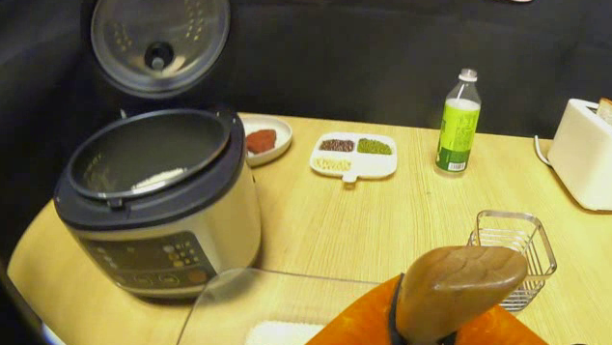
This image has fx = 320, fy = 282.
the bottle at pixel (458, 124) minus the cooker at pixel (158, 201) depth: 22 cm
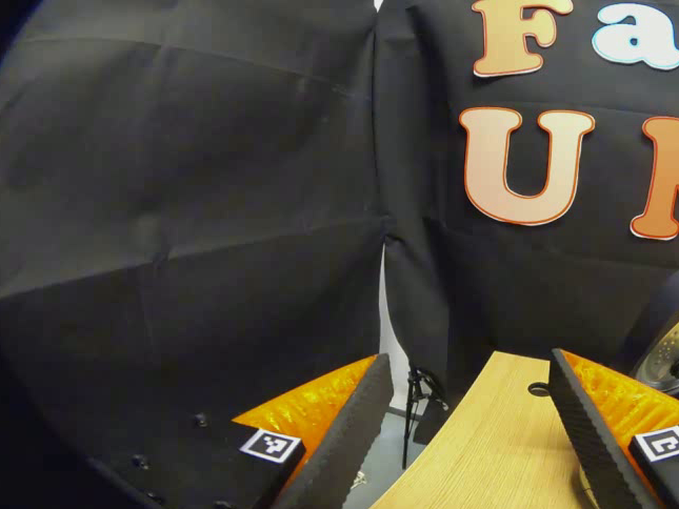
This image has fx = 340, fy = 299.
pixel (413, 299) minus pixel (487, 390) depth: 42 cm
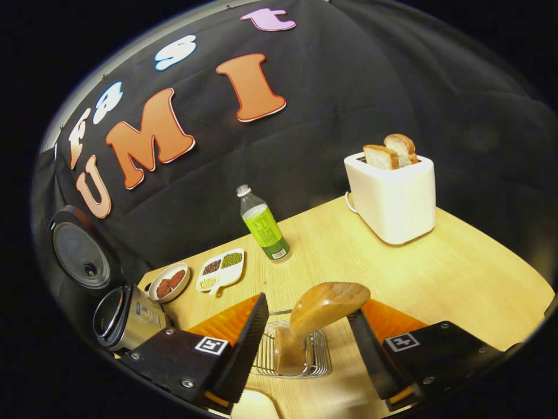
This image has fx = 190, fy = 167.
pixel (324, 261) minus pixel (415, 307) depth: 19 cm
